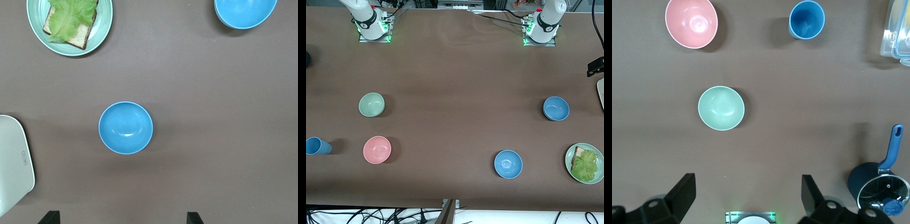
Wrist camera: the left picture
Measured at the fingertips, my distance to the dusty blue bowl at (125,127) is 413 mm.
